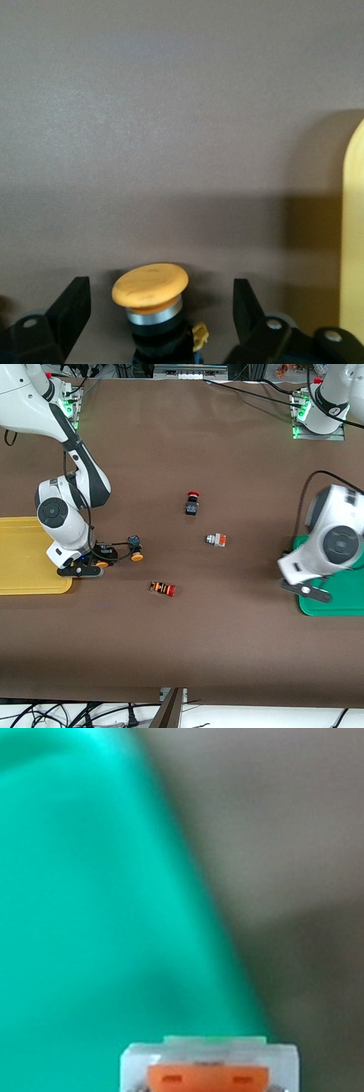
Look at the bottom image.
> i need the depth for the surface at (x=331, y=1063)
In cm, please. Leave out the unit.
29.4
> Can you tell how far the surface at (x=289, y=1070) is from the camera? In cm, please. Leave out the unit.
14.3
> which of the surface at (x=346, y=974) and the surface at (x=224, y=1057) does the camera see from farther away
surface at (x=346, y=974)
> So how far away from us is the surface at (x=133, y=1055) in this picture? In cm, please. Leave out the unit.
15.2
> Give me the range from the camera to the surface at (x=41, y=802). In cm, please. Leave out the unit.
27.9
